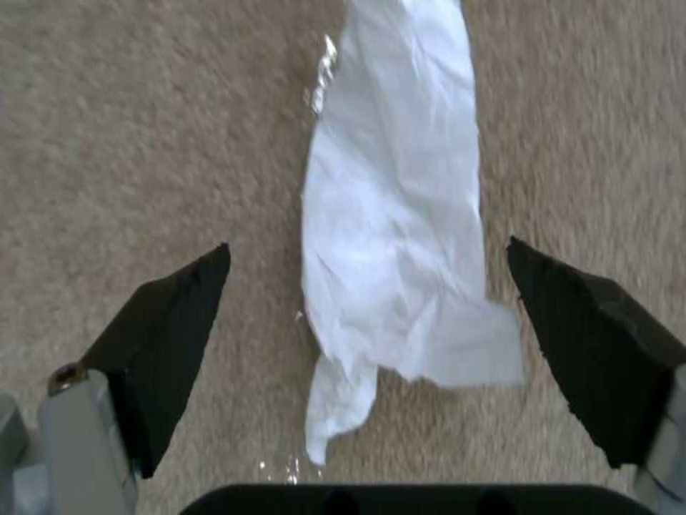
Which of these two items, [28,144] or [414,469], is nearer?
[28,144]

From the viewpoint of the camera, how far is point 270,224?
13.7 cm

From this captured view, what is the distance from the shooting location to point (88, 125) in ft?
0.40

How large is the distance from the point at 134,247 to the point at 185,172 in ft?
0.10

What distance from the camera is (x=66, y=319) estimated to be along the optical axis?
0.13 metres

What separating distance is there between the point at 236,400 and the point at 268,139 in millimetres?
82

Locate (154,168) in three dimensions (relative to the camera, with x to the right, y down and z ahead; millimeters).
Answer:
(-69, -24, 126)

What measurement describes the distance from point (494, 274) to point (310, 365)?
84 millimetres

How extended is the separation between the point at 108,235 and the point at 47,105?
0.04 m

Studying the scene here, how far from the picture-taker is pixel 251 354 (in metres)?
0.14

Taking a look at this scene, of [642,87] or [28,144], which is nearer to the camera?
[28,144]

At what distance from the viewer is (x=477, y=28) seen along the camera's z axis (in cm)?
13.6

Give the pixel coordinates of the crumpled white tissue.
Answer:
(400, 235)

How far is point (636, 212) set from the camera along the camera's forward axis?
156mm

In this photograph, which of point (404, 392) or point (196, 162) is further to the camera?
point (404, 392)

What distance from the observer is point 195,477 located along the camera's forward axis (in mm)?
150

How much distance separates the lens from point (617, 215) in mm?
155

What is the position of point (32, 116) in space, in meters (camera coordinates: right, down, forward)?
(-0.106, -0.036, 0.118)
